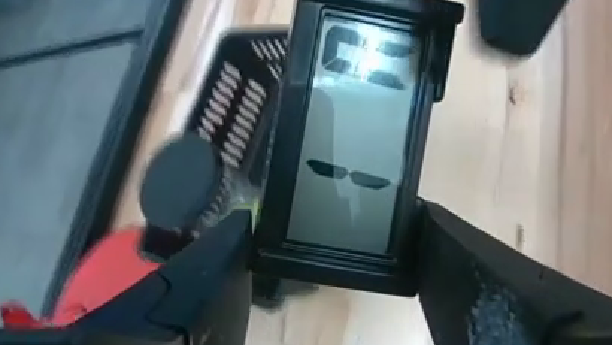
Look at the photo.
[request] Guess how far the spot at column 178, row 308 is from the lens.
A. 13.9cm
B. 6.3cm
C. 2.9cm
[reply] B.
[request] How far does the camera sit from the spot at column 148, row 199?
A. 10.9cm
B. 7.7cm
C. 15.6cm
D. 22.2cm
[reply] D.
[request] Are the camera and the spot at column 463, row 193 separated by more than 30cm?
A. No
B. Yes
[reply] A.
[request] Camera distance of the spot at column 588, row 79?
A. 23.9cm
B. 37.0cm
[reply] A.
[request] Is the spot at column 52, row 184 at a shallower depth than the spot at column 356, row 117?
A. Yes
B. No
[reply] B.
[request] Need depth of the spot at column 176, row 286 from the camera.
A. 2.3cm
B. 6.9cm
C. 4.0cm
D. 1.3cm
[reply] B.
